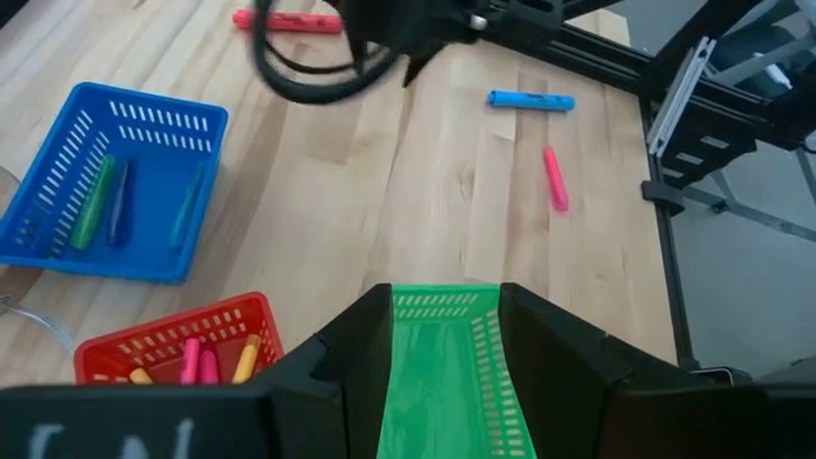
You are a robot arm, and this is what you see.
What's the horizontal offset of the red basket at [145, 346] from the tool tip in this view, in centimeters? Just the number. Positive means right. -19.0
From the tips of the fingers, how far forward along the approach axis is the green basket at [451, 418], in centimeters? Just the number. 16.8
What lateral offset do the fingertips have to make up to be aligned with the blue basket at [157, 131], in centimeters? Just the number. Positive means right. -23.5
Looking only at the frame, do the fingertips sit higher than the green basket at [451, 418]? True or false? true
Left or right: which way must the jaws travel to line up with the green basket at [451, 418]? right
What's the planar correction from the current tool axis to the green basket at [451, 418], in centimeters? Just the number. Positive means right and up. 2.2, -20.3
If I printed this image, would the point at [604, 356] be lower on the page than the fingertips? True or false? true
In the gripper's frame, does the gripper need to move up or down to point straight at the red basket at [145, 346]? down
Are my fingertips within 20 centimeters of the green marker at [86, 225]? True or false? false
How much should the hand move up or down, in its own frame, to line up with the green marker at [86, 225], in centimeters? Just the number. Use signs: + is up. -4.8
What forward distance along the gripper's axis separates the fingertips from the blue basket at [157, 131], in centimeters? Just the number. 27.2
